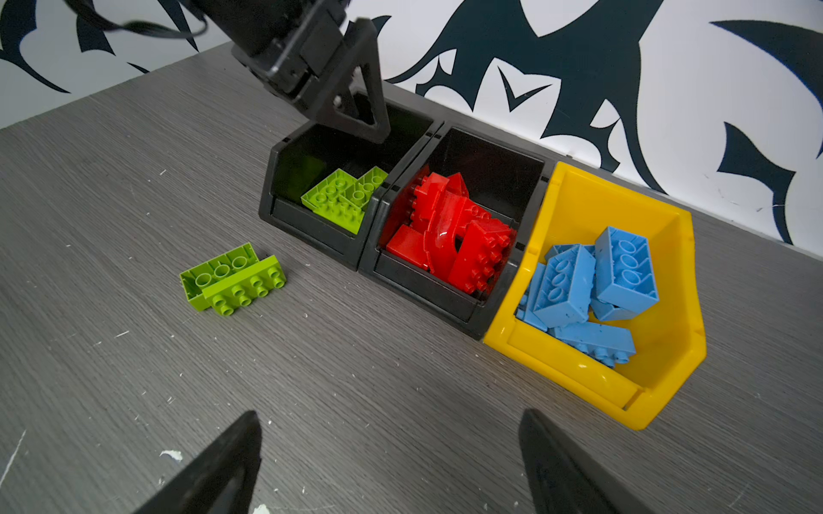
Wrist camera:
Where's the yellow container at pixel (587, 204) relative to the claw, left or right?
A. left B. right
B
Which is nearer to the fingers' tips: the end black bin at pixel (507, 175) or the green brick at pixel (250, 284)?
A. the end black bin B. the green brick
B
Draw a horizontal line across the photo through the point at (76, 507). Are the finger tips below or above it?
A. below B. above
B
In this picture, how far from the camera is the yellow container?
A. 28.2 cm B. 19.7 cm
A
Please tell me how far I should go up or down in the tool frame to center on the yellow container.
Up: 0.6 cm
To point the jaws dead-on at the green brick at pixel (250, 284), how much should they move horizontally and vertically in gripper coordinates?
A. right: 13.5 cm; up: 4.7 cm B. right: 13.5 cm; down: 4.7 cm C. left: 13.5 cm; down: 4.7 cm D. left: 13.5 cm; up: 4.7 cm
C
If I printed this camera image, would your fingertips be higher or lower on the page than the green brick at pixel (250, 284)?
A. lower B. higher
A
